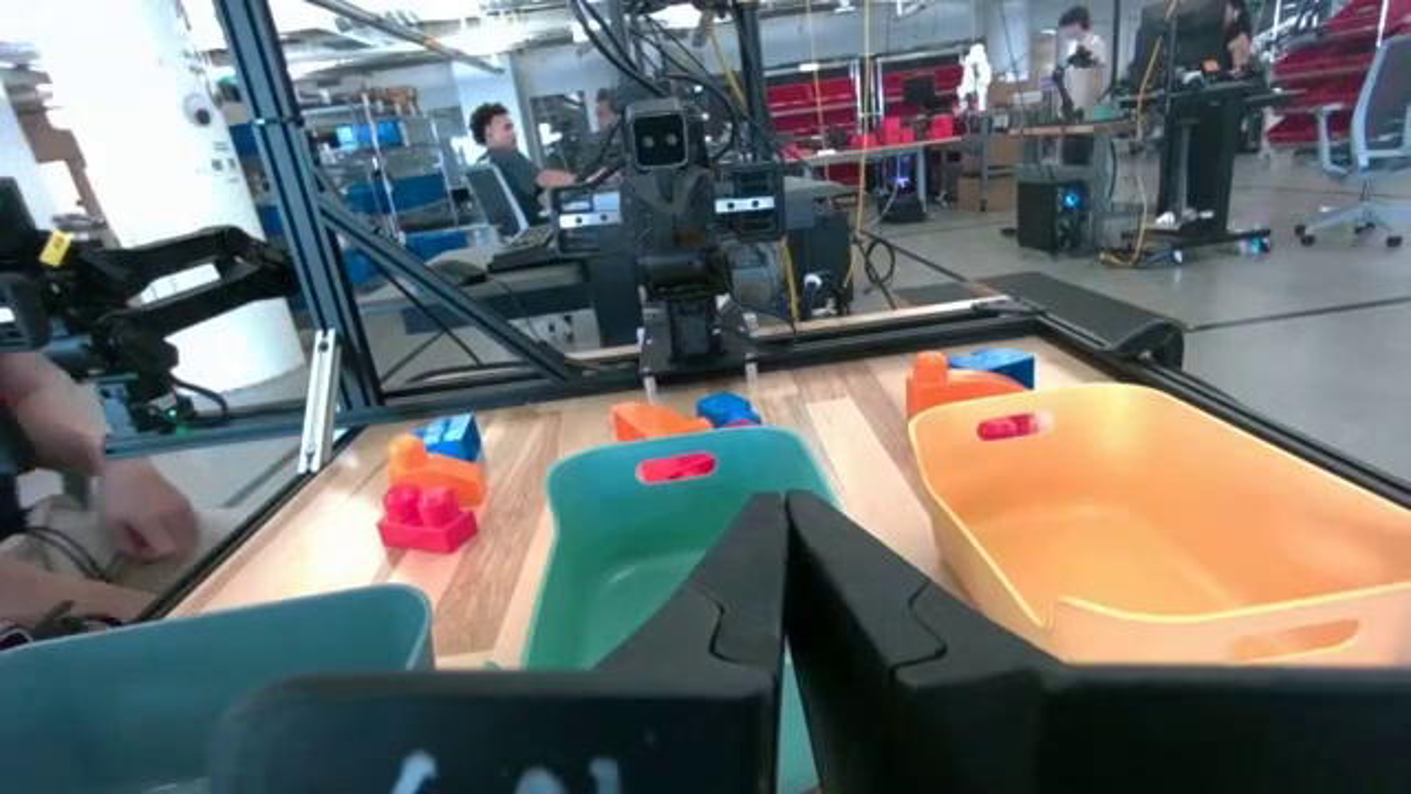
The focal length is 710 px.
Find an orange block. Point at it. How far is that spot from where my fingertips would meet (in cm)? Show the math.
Where the fingertips would meet: pixel (784, 522), depth ≈ 10.9 cm
Orange block: pixel (424, 470), depth ≈ 53.1 cm
Ahead = object depth − fingertip depth = 53.1 − 10.9 = 42.2 cm
Right of the fingertips ≈ -22.9 cm
Down from the fingertips ≈ 3.4 cm
Straight-line distance = √(ahead² + right² + down²) = √(42.2² + (-22.9)² + 3.4²) = 48.1 cm
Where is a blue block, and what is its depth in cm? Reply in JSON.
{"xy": [1010, 362], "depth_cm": 60.9}
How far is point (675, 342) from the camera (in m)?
0.758
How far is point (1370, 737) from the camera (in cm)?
3.4
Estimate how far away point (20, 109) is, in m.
3.802
